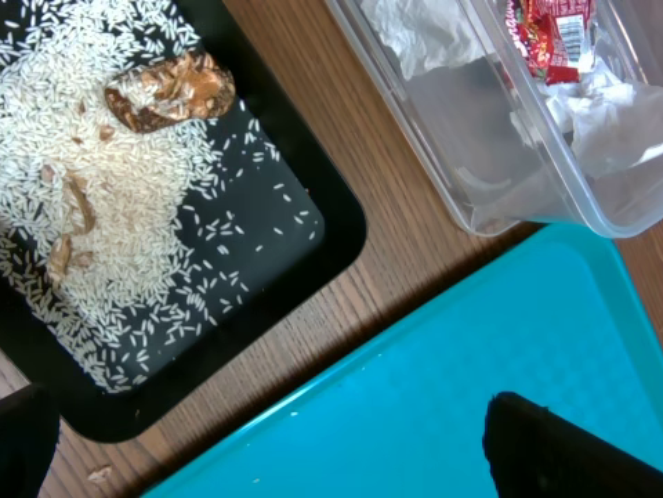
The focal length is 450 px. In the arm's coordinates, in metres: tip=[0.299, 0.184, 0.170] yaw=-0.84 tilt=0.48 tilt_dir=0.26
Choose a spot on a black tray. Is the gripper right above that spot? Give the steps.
Black tray: at (304, 262)
Spot straight below the gripper: (205, 297)
Gap right in the picture: about 0.060 m
Gap up in the picture: about 0.021 m
Picture right, in the arm's axes = (cos(yaw), sin(yaw)) = (cos(-0.84), sin(-0.84)) = (0.667, -0.745)
Picture up, in the arm's axes = (-sin(yaw), cos(yaw)) = (0.745, 0.667)
Move = gap right * picture right + gap up * picture up = 0.060 * (0.667, -0.745) + 0.021 * (0.745, 0.667) = (0.056, -0.031) m
New position = tip + move = (0.299, 0.184) + (0.056, -0.031) = (0.355, 0.153) m
Distance to move = sqrt(0.056^2 + (-0.031)^2) = 0.064 m
Lined up (within 0.02 m)? 0.064 >= 0.02, so no
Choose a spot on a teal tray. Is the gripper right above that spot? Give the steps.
Teal tray: at (537, 331)
Spot straight below the gripper: (205, 297)
Gap right in the picture: about 0.235 m
Gap up in the picture: about -0.030 m
Picture right, in the arm's axes = (cos(yaw), sin(yaw)) = (cos(-0.84), sin(-0.84)) = (0.667, -0.745)
Picture up, in the arm's axes = (-sin(yaw), cos(yaw)) = (0.745, 0.667)
Move = gap right * picture right + gap up * picture up = 0.235 * (0.667, -0.745) + (-0.030) * (0.745, 0.667) = (0.134, -0.195) m
New position = tip + move = (0.299, 0.184) + (0.134, -0.195) = (0.433, -0.011) m
Distance to move = sqrt(0.134^2 + (-0.195)^2) = 0.237 m
Lined up (within 0.02 m)? 0.237 >= 0.02, so no
